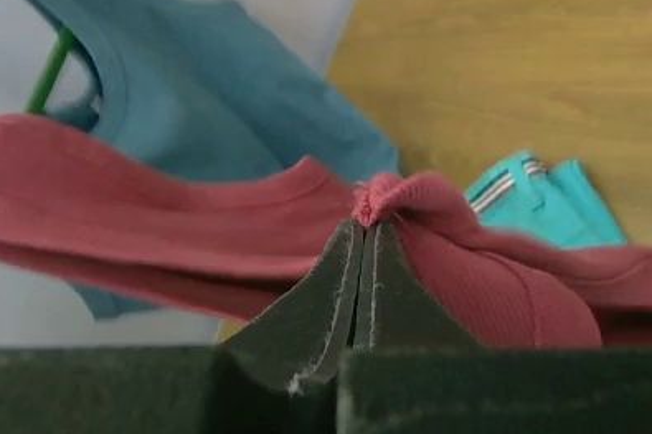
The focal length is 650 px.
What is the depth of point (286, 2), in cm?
88.2
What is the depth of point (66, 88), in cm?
52.9
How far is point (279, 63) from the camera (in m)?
0.626
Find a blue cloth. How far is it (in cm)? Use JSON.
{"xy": [208, 98], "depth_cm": 60.0}
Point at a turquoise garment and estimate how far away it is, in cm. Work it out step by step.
Location: (524, 197)
Opposite edges: (480, 178), (613, 217)
Size in pixels = √((613 − 480)² + (217 − 178)²) = 139 px
True size ≈ 11.5 cm
Distance from the camera = focal length × true size ÷ size in pixels = 650 × 11.5 ÷ 139 = 53.8 cm
